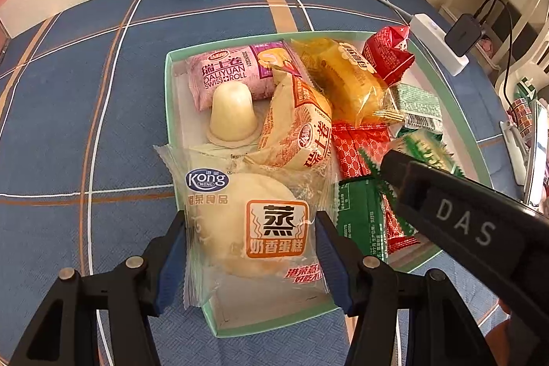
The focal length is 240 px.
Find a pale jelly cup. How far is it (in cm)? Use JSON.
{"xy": [232, 112], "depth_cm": 17.1}
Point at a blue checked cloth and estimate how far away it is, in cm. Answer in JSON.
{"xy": [56, 120], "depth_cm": 20.5}
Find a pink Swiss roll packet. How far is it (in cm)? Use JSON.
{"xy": [230, 73], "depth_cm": 18.5}
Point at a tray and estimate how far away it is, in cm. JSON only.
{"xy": [169, 104], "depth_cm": 18.4}
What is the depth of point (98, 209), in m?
0.171
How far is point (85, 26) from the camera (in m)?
0.276
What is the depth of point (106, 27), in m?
0.268
